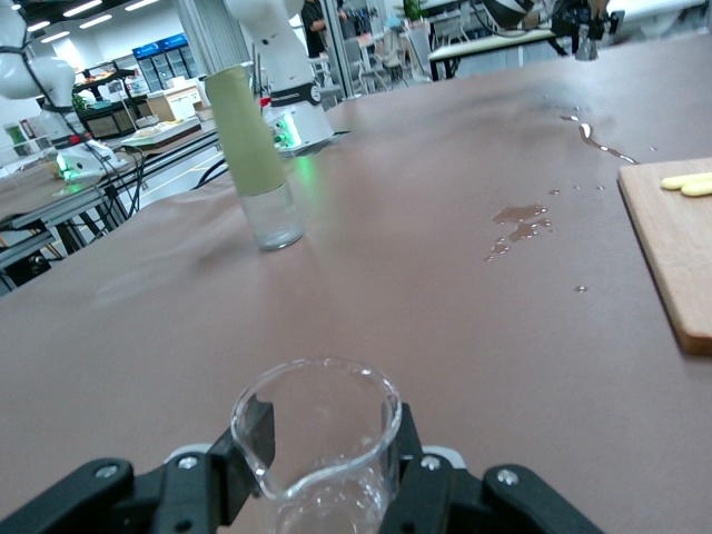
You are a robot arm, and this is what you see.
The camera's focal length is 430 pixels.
(1) Please say whether the bottle is too wide for gripper fingers that open to 2.7cm. Write 1 for yes and 0 for no.
Solution: 1
(2) In terms of distance from the camera, is the cup closer or farther than the bottle?
Solution: closer
(3) In screen terms, is the cup up or down from the bottle?
Solution: down
